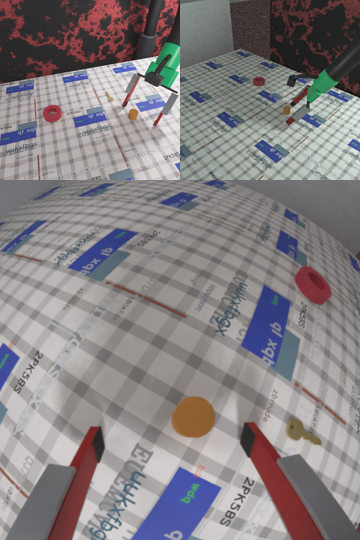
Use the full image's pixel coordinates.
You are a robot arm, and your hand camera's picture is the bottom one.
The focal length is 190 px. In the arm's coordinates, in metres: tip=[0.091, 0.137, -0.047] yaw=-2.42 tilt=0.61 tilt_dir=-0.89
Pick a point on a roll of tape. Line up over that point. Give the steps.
Roll of tape: at (309, 288)
Where the gripper would land, going straight down: (173, 437)
Offset right in the image: about 0.189 m
Offset up in the image: about 0.164 m
Image right, in the arm's axes = (cos(yaw), sin(yaw)) = (cos(-2.42), sin(-2.42)) = (-0.751, -0.661)
Image up, in the arm's axes = (-sin(yaw), cos(yaw)) = (0.661, -0.751)
Move = offset right * image right + offset up * image up = 0.189 * (-0.751, -0.661) + 0.164 * (0.661, -0.751) = (-0.034, -0.248) m
New position = tip + move = (0.091, 0.137) + (-0.034, -0.248) = (0.057, -0.111) m
Length of the move = sqrt((-0.034)^2 + (-0.248)^2) = 0.250 m
Already lined up (within 0.02 m)? 0.250 >= 0.02, so no
